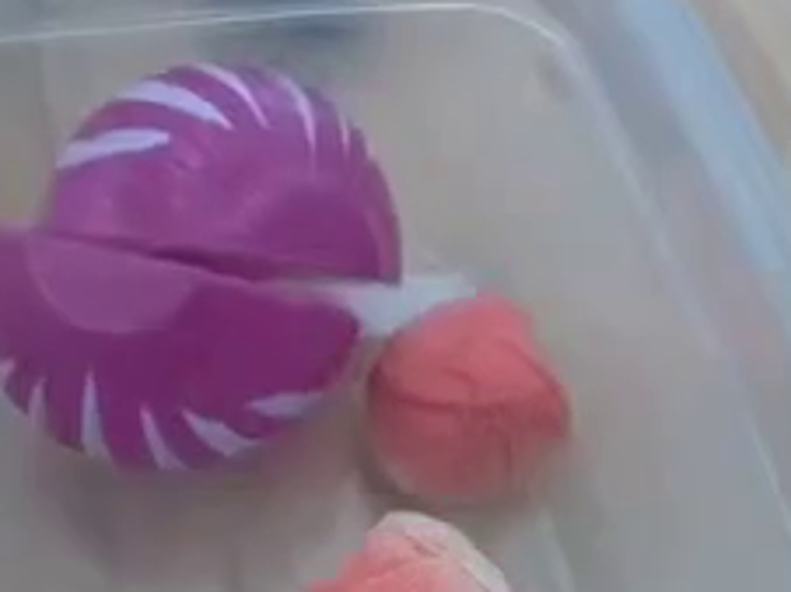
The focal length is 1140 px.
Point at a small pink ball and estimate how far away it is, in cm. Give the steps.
Location: (467, 397)
Edge pixels: (416, 319), (506, 498)
Size in pixels = √((506 − 416)² + (498 − 319)²) = 200 px
Actual size ≈ 2.9 cm
Depth = focal length × actual size / size in pixels = 1140 × 2.9 / 200 = 16.5 cm
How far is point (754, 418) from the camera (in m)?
0.180
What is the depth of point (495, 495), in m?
0.167
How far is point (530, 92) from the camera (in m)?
0.221
